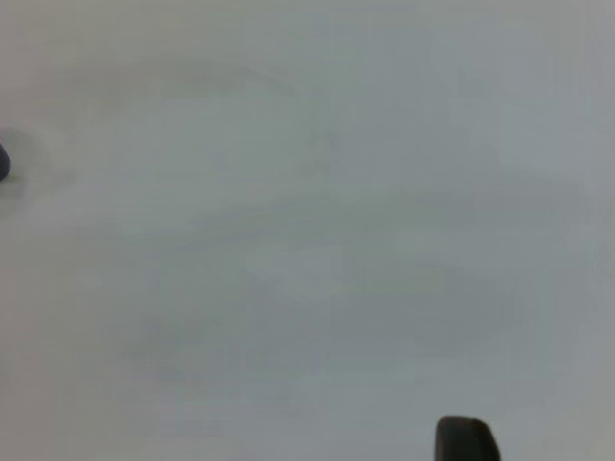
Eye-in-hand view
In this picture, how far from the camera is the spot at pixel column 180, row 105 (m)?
0.607 meters.
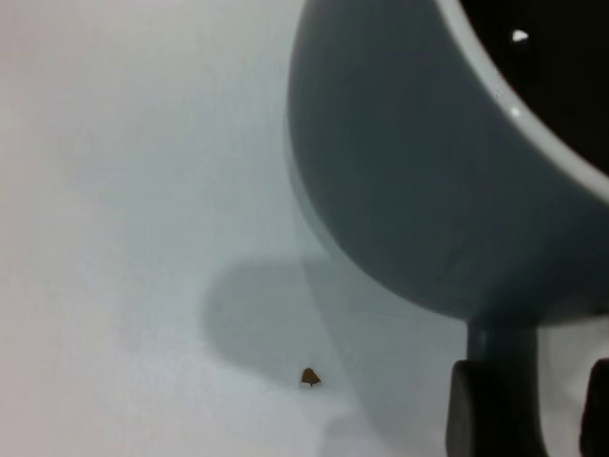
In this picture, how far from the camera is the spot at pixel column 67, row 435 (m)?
0.158 meters.
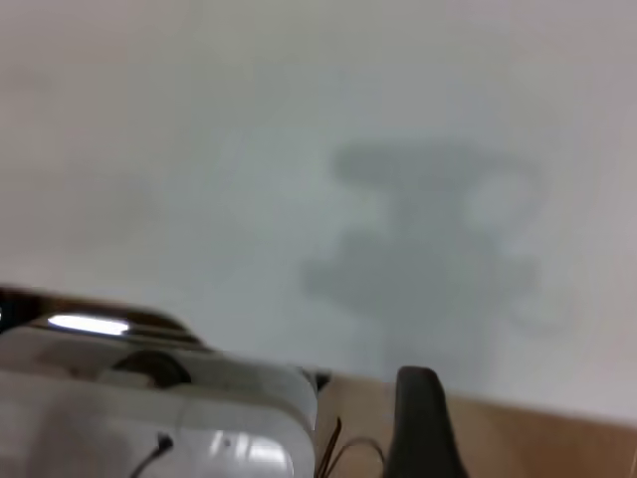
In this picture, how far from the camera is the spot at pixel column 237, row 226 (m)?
0.427 meters.
